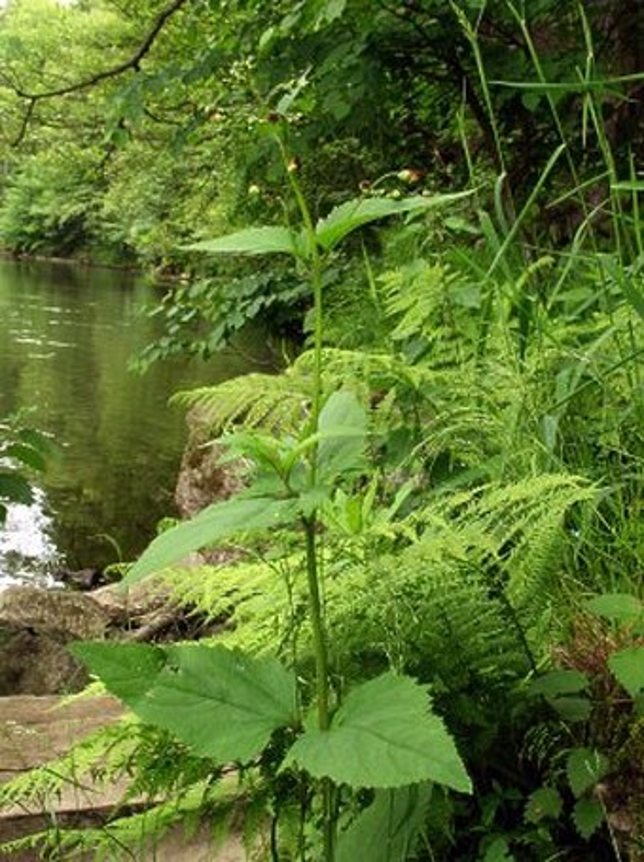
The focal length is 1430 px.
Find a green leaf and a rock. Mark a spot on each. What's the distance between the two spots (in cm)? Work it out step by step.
Green leaf: at (199, 694), depth ≈ 77.9 cm
Rock: at (205, 470), depth ≈ 242.0 cm
Offset in the image plane ≈ 15.2 cm
Depth offset = 242.0 − 77.9 = 164.1 cm
Distance = √(offset in the image plane² + depth offset²) = √(15.2² + 164.1²) = 164.8 cm
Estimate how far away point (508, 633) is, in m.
0.828
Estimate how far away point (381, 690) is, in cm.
77.7
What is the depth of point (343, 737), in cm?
76.8
